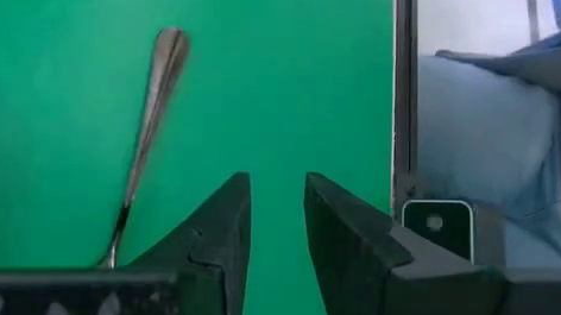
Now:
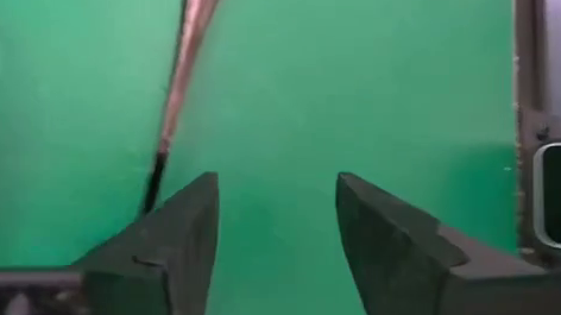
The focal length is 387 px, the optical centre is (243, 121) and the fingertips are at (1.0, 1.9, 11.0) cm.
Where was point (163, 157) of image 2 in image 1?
[127, 210]
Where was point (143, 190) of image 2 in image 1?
[110, 235]
